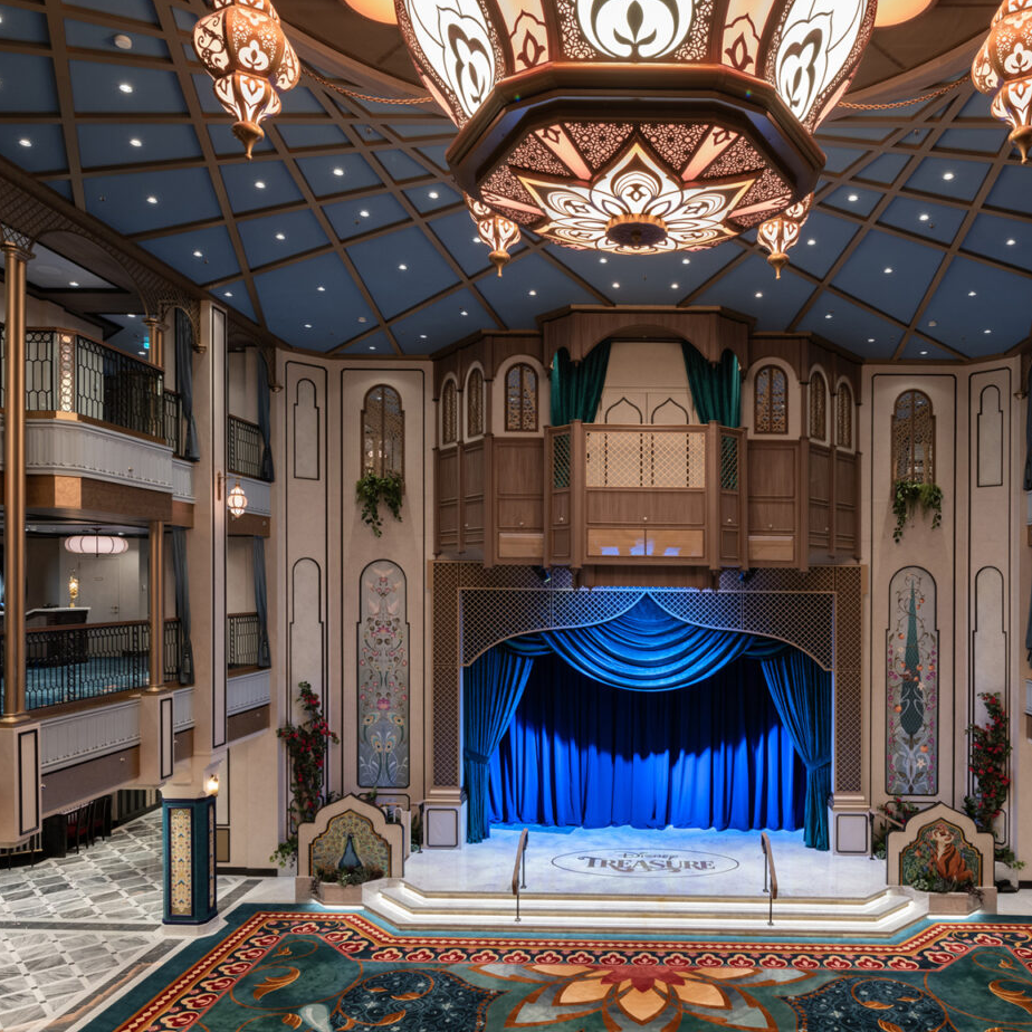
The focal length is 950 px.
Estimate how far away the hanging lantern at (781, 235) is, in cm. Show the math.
Edge pixels: (812, 194), (776, 276)
Actual size ~ 31.2 cm
Size in pixels = sqrt((812 - 776)**2 + (276 - 194)**2) = 90 px
Depth = focal length * actual size / size in pixels = 950 * 31.2 / 90 = 329.3 cm
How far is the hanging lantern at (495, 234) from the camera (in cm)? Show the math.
Edge pixels: (465, 193), (502, 275)
Actual size ~ 31.8 cm
Size in pixels = sqrt((502 - 465)**2 + (275 - 193)**2) = 90 px
Depth = focal length * actual size / size in pixels = 950 * 31.8 / 90 = 335.7 cm
